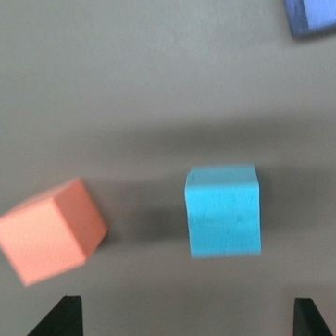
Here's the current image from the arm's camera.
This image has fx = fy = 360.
[INFO] the orange cube at (50, 230) forward separation from the jaw tips along the approach axis: 12.7 centimeters
[INFO] the orange cube at (50, 230) left or right of hand: Left
[INFO] wrist image vertical delta from the gripper axis to the orange cube at (50, 230): Up: 0.3 centimeters
